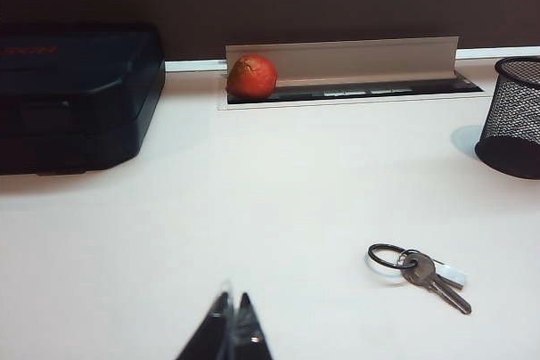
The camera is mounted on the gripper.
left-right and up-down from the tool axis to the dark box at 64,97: Left 18.9cm, down 6.5cm.
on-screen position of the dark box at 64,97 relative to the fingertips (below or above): Above.
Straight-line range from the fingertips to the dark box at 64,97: 35.3cm.
